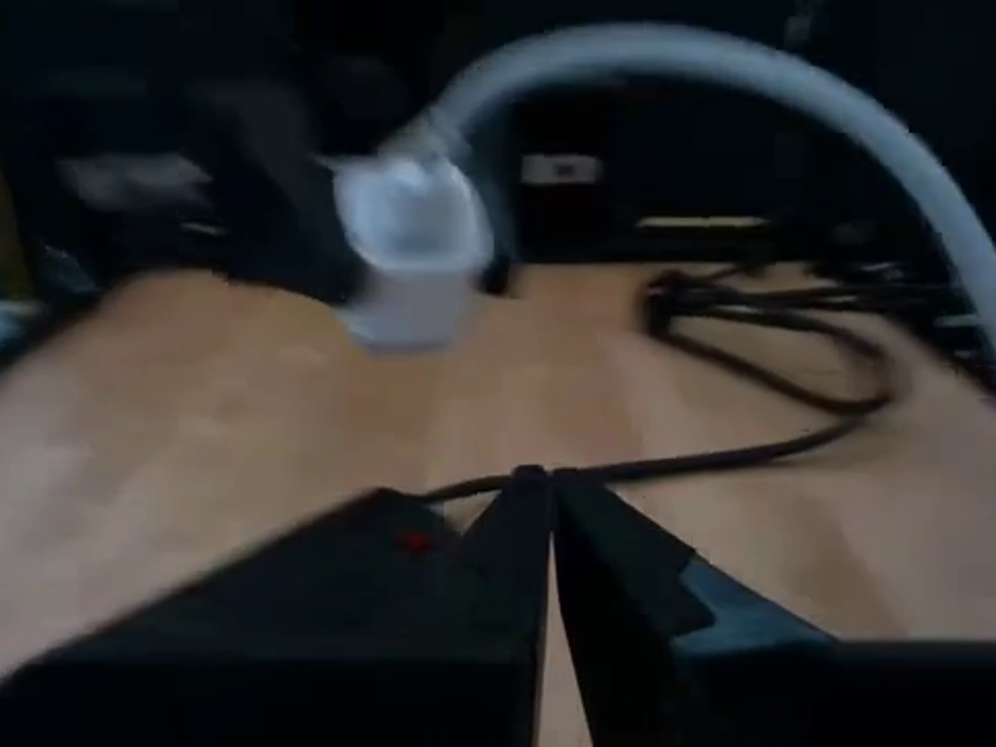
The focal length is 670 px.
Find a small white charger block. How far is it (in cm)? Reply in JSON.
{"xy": [416, 220], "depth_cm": 20.7}
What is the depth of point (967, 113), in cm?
70.3
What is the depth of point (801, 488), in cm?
39.6
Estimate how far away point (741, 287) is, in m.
0.705
